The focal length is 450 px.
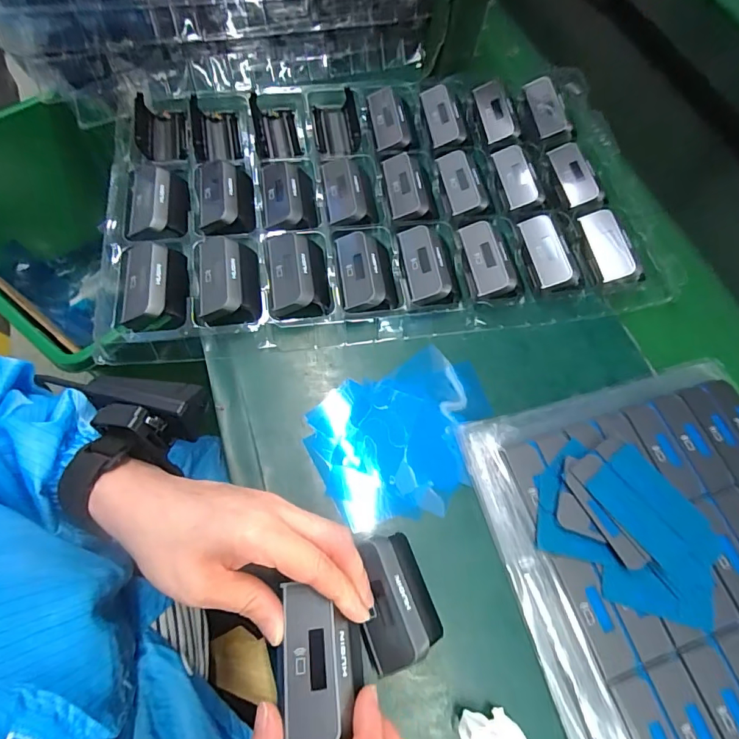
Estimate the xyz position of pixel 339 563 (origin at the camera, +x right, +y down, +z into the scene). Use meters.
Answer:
(-0.016, 0.105, 0.242)

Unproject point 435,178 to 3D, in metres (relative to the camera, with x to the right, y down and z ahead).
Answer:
(0.066, -0.193, 0.451)

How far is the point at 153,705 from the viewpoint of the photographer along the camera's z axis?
0.336 metres

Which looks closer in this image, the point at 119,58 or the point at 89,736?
the point at 89,736

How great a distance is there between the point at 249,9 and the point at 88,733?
591 mm

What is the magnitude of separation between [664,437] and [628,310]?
13.0cm

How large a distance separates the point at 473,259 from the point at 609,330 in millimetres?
140

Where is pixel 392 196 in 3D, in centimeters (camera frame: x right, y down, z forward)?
(2.2, -16.9, 43.4)

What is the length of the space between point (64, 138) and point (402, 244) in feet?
2.272

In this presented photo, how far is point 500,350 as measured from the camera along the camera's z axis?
380mm

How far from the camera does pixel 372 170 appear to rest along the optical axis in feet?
1.472

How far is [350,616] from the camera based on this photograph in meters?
0.238

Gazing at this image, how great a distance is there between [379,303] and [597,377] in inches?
7.68

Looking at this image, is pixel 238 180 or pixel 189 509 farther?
pixel 238 180

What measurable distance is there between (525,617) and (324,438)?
183 mm

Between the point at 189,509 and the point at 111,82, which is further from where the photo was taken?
the point at 111,82

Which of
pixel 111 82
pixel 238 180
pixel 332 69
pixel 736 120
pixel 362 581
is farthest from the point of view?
pixel 736 120

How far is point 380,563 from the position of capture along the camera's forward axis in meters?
0.279

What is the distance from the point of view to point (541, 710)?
0.280 m

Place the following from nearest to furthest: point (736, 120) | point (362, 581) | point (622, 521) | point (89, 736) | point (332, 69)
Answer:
point (89, 736)
point (362, 581)
point (622, 521)
point (332, 69)
point (736, 120)

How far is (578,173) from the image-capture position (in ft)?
1.489

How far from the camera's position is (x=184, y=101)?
18.42 inches

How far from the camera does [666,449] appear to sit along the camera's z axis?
1.094 ft
